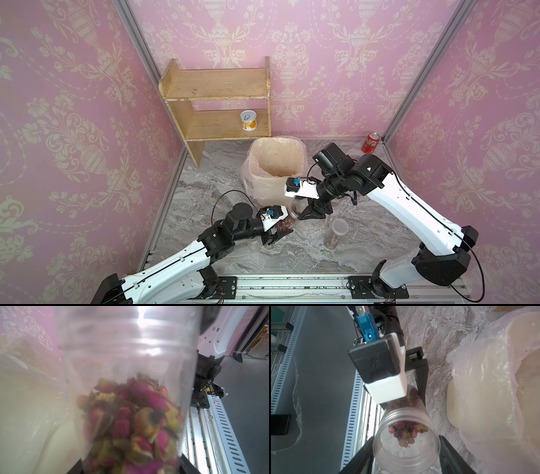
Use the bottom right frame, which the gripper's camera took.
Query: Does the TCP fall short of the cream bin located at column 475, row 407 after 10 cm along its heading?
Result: No
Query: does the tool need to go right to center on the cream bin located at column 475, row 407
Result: Yes
